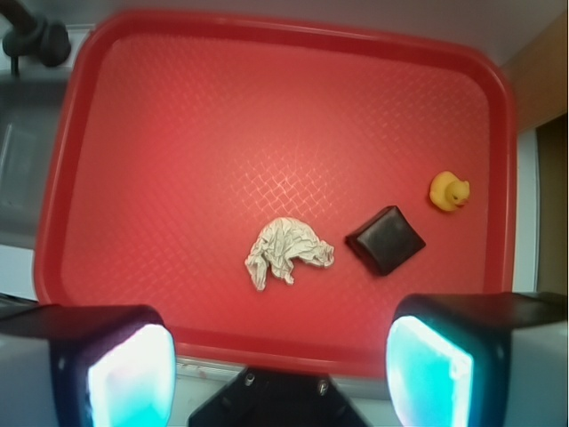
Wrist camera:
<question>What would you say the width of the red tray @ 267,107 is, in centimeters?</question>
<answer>About 46.4 cm</answer>
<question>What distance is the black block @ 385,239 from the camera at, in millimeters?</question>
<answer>About 263 mm</answer>
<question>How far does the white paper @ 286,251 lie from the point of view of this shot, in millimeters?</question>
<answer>About 277 mm</answer>
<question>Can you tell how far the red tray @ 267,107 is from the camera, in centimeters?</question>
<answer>About 30.4 cm</answer>
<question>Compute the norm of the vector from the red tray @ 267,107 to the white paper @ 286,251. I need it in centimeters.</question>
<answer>About 15.0 cm</answer>
